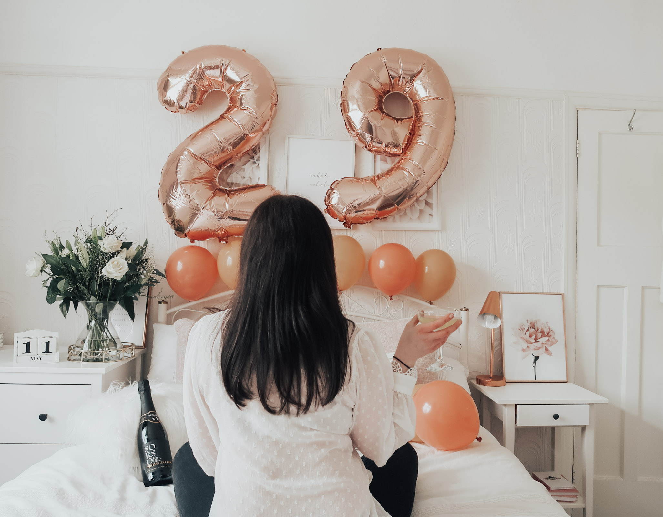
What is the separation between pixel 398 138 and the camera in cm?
198

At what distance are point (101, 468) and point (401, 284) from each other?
1.27 metres

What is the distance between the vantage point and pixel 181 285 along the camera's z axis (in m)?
1.91

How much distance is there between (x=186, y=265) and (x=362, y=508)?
4.36 feet

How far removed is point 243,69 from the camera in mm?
1936

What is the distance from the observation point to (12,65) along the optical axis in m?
2.08

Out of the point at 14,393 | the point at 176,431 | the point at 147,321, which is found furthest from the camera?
the point at 147,321

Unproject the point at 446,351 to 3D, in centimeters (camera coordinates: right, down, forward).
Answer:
(55, 44, 208)

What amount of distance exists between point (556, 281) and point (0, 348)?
8.68 feet

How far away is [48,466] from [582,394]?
1.99 meters

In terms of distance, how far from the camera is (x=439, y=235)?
2.14 metres

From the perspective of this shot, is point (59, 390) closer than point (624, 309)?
Yes

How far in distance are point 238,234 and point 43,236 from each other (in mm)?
965

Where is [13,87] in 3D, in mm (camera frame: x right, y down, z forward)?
(-1531, -823, 2096)

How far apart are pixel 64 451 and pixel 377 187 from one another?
1478 mm

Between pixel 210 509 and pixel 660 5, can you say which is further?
pixel 660 5

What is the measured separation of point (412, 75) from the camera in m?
1.96

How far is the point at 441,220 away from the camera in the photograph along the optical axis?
2146 mm

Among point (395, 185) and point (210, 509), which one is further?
point (395, 185)

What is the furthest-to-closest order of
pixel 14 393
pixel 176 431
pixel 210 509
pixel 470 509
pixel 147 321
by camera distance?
pixel 147 321, pixel 14 393, pixel 176 431, pixel 470 509, pixel 210 509

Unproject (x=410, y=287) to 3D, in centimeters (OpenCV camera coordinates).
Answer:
(39, 14, 213)

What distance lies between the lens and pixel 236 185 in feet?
6.84

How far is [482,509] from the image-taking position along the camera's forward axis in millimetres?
1138
